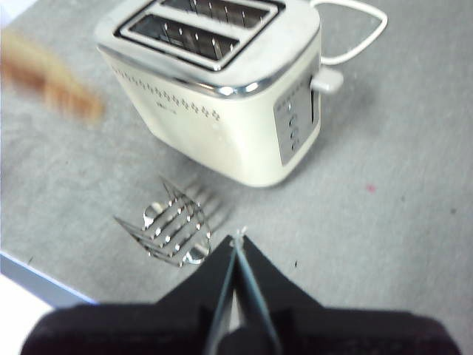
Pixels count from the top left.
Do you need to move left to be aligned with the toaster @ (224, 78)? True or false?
True.

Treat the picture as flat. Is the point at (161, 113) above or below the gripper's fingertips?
Above.

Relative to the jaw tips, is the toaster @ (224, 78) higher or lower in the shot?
Higher.

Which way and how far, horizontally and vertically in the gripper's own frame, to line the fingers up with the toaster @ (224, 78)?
Left 1.5 cm, then up 4.7 cm.

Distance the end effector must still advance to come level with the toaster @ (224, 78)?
19.4 cm.

